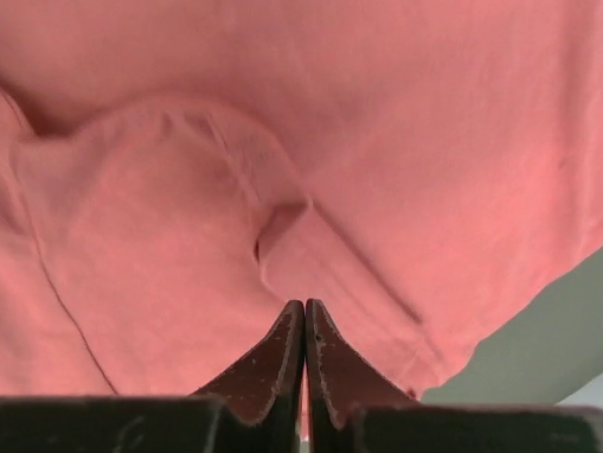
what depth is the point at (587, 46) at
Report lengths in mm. That's 204 mm.
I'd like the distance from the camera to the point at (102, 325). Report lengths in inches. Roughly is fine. 7 in or so.
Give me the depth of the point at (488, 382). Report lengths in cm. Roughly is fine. The depth is 35 cm.
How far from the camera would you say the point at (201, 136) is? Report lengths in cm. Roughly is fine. Estimated at 16 cm.
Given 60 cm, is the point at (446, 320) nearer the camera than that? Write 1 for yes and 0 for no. 1
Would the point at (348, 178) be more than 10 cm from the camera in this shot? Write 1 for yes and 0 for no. 1
